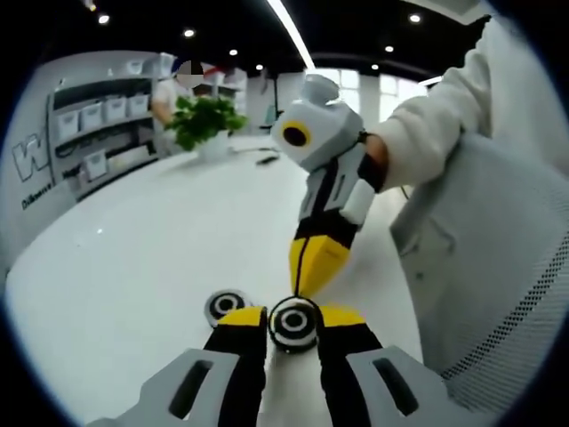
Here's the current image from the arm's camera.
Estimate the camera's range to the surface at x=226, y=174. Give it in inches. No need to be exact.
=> ~21 in
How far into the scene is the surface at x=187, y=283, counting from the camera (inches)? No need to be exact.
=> ~7 in
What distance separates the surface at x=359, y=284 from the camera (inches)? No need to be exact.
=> ~7 in
